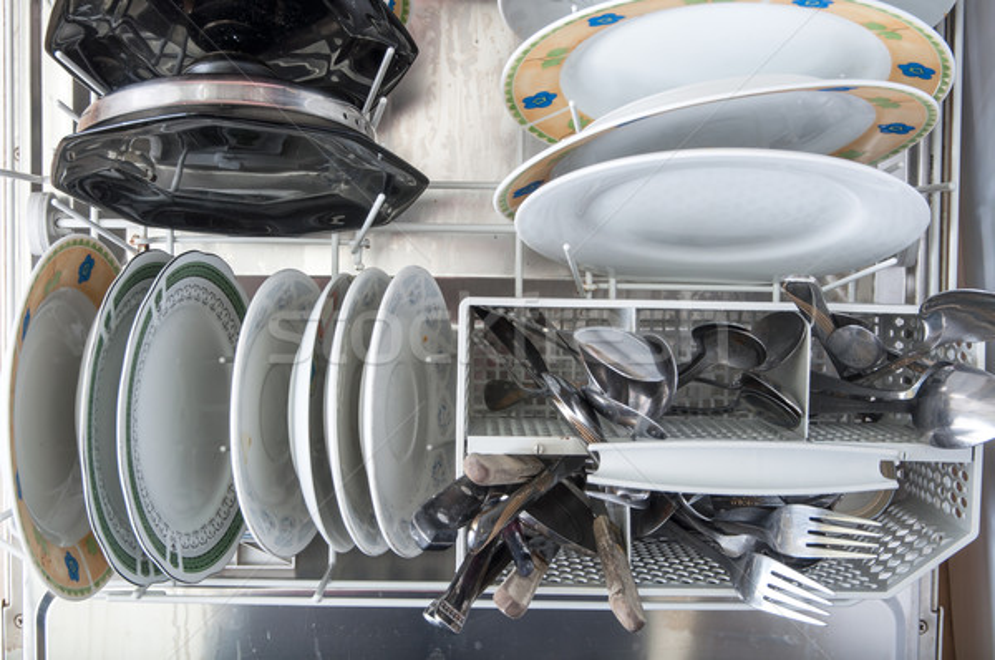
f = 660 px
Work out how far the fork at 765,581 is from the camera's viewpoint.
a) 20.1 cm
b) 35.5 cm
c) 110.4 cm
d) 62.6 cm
b
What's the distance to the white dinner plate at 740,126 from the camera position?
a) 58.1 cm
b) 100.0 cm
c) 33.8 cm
c
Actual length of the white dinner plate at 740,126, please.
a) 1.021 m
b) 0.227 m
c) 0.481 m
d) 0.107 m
b
